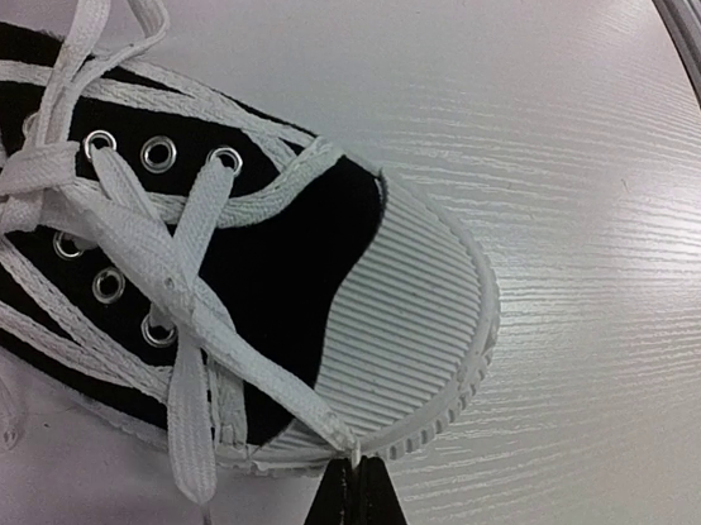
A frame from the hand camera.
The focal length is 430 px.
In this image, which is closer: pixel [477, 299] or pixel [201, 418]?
Pixel [201, 418]
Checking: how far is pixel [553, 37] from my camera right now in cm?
19.5 centimetres
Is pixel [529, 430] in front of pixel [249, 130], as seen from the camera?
No
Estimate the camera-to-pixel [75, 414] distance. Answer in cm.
11.5 centimetres
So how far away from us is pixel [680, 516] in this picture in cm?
14.4 centimetres
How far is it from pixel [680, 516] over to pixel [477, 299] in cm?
18.0 centimetres
